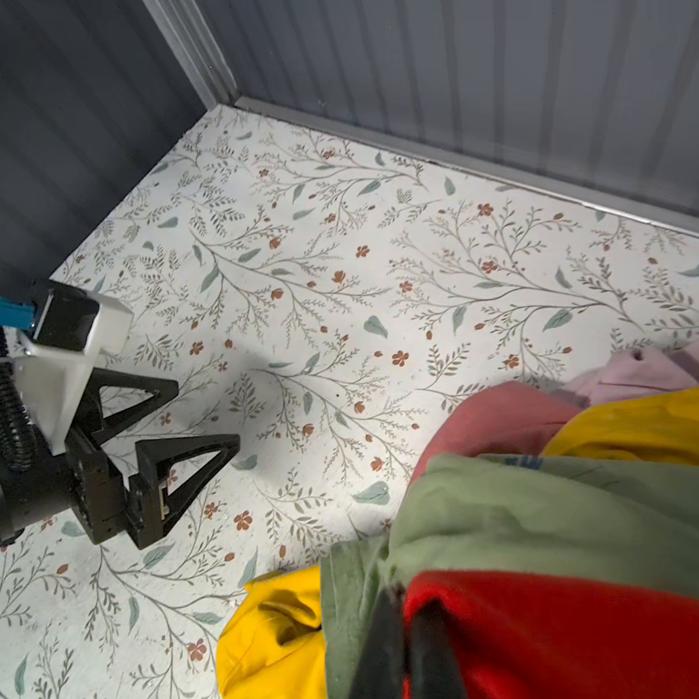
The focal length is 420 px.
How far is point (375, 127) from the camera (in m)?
0.61
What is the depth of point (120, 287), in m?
0.54
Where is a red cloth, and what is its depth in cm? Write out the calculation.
Location: (508, 419)
Endpoints: (431, 439), (575, 406)
Apparent size = √((575 − 431)² + (439 − 406)²) = 148 px
Actual size ≈ 11.1 cm
Depth = focal length × actual size / apparent size = 420 × 11.1 / 148 = 31.5 cm
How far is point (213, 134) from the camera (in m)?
0.64
